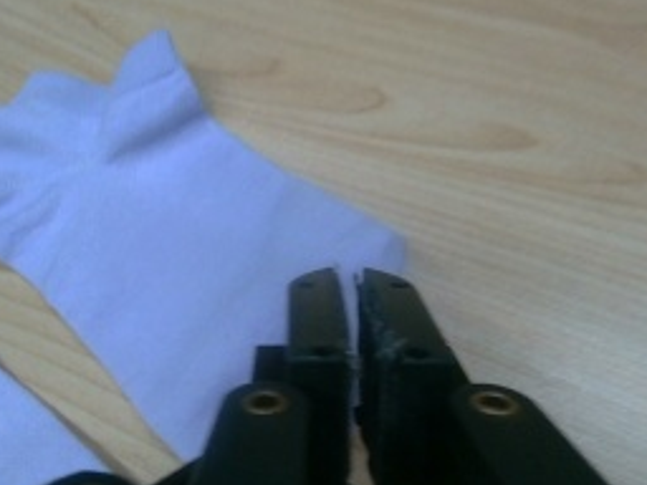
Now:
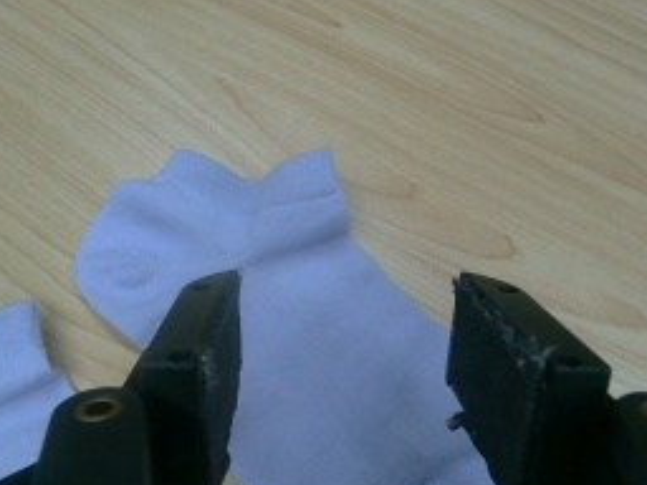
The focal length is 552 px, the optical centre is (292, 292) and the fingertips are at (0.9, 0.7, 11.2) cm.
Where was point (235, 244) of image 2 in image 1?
[89, 146]
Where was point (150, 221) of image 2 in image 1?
[6, 142]
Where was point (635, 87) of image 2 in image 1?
out of view
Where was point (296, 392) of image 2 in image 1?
[164, 274]
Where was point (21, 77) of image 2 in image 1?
out of view
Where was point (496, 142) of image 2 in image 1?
[358, 3]
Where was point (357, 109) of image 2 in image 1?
[212, 2]
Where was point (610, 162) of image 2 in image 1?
out of view
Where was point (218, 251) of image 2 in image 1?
[73, 156]
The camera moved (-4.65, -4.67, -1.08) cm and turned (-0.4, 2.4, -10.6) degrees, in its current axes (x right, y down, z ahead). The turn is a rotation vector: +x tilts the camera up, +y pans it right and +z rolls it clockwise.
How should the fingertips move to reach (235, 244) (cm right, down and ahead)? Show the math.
Same point in image 1: (89, 146)
Lens distortion: small
Corrected for the turn = (89, 146) rotated by (0.4, -2.4, 10.6) degrees = (93, 102)
Shift in x = 93 − 235 = -142 px
Pixels from centre = 93 − 292 = -199 px
Depth = (focal length × move right − pixels from centre × move ahead) / shift = (552 × (-4.65) − (-199) × (-1.08)) / (-142) = (-2566.8 − 214.92) / (-142) = -2781.72 / (-142) = 19.6 cm
Right of the camera = (x − centre x) × depth / focal length = (235 − 292) × 19.6 / 552 = -2.0 cm
Down from the camera = (y − centre y) × depth / focal length = (244 − 292) × 19.6 / 552 = -1.7 cm
Offset = (right, down, depth) − fingertips = (-2.0, -1.7, 19.6) − (0.9, 0.7, 11.2) = (-2.9, -2.4, 8.4) cm
Between the fingers? no
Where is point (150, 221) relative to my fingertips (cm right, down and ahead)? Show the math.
Same point in image 1: (6, 142)
Lens distortion: small
Corrected for the turn = (6, 142) rotated by (0.4, -2.4, 10.6) degrees = (9, 81)
Shift in x = 9 − 150 = -141 px
Pixels from centre = 9 − 292 = -283 px
Depth = (focal length × move right − pixels from centre × move ahead) / shift = (552 × (-4.65) − (-283) × (-1.08)) / (-141) = (-2566.8 − 305.64) / (-141) = -2872.44 / (-141) = 20.4 cm
Right of the camera = (x − centre x) × depth / focal length = (150 − 292) × 20.4 / 552 = -5.2 cm
Down from the camera = (y − centre y) × depth / focal length = (221 − 292) × 20.4 / 552 = -2.6 cm
Offset = (right, down, depth) − fingertips = (-5.2, -2.6, 20.4) − (0.9, 0.7, 11.2) = (-6.1, -3.3, 9.2) cm
Between the fingers? no
